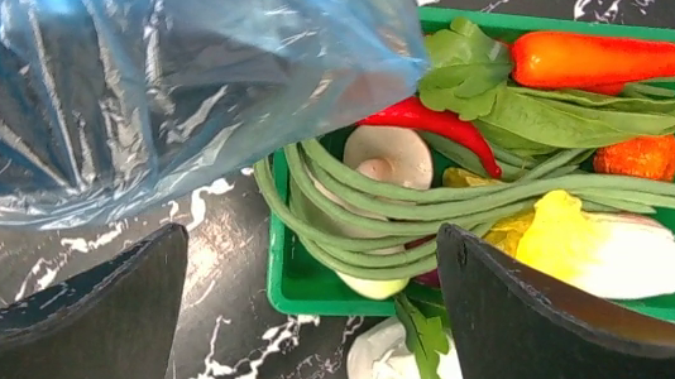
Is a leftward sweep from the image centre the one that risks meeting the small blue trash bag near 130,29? yes
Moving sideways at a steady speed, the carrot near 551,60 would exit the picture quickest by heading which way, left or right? right
